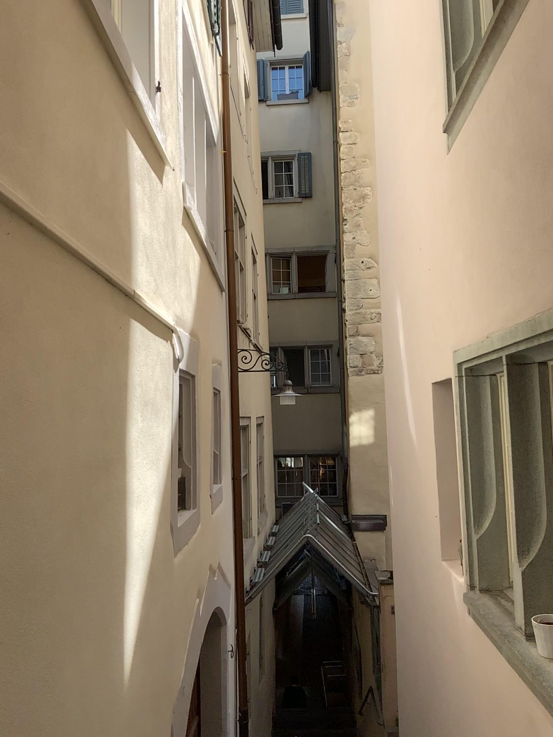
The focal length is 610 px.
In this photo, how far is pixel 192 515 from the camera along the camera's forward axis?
13.9 feet

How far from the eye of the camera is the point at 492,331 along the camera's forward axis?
9.08 feet

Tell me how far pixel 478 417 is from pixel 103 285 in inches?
77.8

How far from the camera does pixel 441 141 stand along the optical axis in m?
3.64

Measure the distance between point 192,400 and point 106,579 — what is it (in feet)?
7.65

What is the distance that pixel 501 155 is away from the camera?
2.57 meters

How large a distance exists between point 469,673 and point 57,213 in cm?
307

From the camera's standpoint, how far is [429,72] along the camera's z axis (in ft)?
13.0

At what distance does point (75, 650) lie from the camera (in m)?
1.94

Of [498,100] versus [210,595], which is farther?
[210,595]

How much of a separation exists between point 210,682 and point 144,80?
397 centimetres

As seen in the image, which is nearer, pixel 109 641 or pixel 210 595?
pixel 109 641

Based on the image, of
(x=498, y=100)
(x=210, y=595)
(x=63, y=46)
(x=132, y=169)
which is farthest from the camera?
(x=210, y=595)

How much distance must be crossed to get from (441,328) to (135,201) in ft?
6.67

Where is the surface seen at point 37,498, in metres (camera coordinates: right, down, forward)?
(-0.66, 0.36, 1.69)

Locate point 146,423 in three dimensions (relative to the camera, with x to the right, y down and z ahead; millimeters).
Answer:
(-639, 278, 3004)

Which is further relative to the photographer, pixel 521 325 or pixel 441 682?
pixel 441 682

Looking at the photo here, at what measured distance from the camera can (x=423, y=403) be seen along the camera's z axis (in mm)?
4660

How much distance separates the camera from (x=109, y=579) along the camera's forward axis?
233 centimetres

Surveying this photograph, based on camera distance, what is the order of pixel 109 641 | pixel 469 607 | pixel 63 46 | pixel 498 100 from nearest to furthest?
1. pixel 63 46
2. pixel 109 641
3. pixel 498 100
4. pixel 469 607

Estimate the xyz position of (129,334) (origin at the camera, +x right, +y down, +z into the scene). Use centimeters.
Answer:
(-65, -14, 271)

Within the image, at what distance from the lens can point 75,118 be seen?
2.05 metres

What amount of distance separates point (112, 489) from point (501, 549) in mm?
1793
